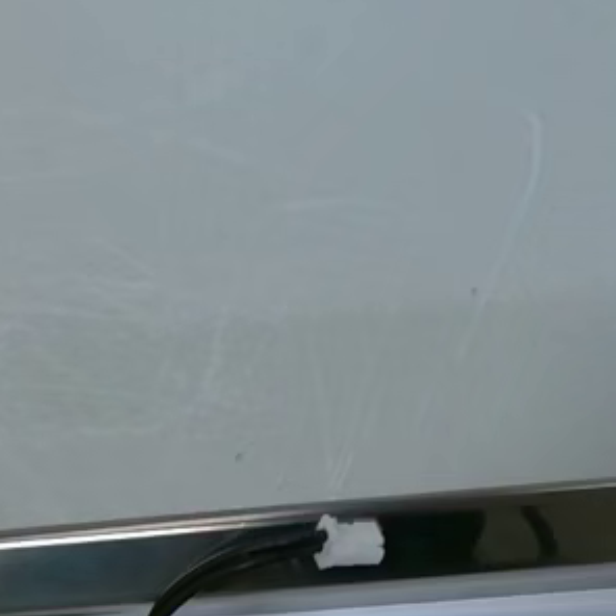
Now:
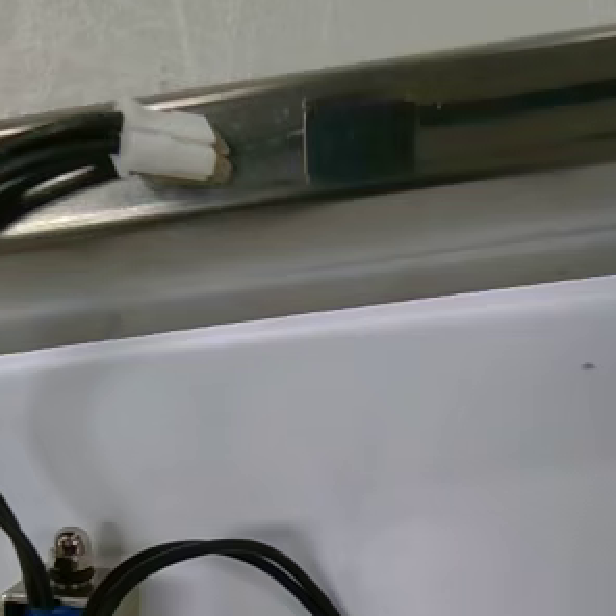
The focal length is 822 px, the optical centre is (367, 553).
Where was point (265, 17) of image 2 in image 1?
[384, 392]
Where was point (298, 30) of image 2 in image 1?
[408, 402]
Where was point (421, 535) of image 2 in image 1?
out of view
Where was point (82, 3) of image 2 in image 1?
[250, 375]
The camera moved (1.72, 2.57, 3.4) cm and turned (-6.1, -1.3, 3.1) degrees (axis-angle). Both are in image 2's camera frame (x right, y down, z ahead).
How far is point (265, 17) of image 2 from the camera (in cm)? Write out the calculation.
Match in image 1: (384, 392)
Lens distortion: too large to triangulate
Depth ≈ 10.4 cm
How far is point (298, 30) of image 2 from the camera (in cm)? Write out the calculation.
Match in image 1: (408, 402)
Lens distortion: too large to triangulate
Depth ≈ 10.4 cm
